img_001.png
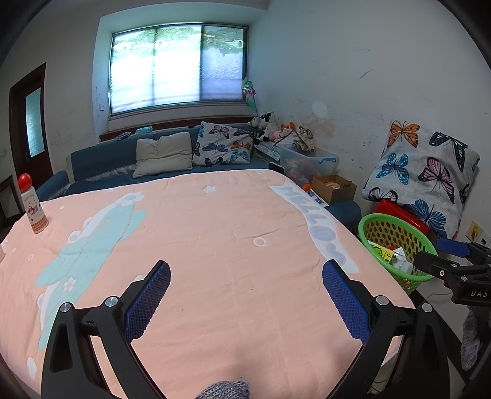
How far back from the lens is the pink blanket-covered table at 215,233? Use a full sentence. The image puts the pink blanket-covered table at 215,233 at a depth of 38 centimeters.
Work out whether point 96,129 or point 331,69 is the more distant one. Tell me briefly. For point 96,129 versus point 331,69, the deeper object is point 96,129.
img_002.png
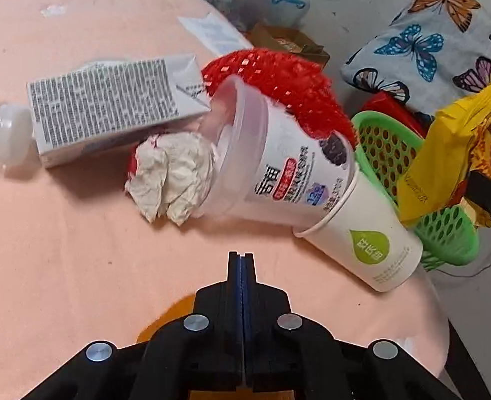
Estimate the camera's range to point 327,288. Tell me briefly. Point 327,288 is at a depth of 21 centimeters.
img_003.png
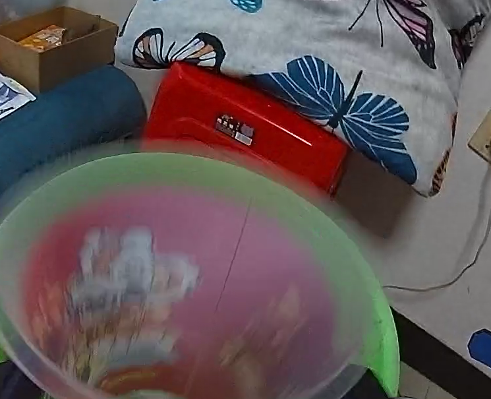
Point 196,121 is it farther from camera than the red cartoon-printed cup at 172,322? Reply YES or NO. YES
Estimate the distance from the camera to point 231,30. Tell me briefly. In camera coordinates, point 231,30 has a depth of 54 centimeters.
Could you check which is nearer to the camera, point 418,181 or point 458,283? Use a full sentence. In the depth comparison of point 418,181 and point 458,283, the closer one is point 418,181.
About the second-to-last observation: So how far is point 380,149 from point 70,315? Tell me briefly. Point 380,149 and point 70,315 sit about 51 centimeters from each other.
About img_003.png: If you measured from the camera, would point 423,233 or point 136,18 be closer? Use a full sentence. Measured from the camera, the closer of point 423,233 and point 136,18 is point 136,18.
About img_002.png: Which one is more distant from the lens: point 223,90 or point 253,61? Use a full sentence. Ranking point 223,90 and point 253,61 by depth, the farther comes out as point 223,90.
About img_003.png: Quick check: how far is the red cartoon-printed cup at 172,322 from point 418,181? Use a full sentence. The distance separating the red cartoon-printed cup at 172,322 and point 418,181 is roughly 47 centimeters.
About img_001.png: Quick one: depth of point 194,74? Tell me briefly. Point 194,74 lies at roughly 213 centimeters from the camera.
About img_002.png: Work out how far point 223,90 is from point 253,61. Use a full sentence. Measured in 3D, the distance from point 223,90 to point 253,61 is 3 centimeters.
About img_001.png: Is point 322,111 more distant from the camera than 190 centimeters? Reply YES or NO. NO
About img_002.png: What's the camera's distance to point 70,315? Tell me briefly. The camera is separated from point 70,315 by 14 centimeters.
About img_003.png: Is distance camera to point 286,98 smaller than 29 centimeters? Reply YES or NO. NO
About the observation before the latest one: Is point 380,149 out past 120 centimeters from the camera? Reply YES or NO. NO
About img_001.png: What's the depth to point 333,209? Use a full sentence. The distance from the camera to point 333,209 comes out to 105 centimeters.
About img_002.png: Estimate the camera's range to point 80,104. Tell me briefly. Looking through the camera, point 80,104 is about 14 centimeters away.
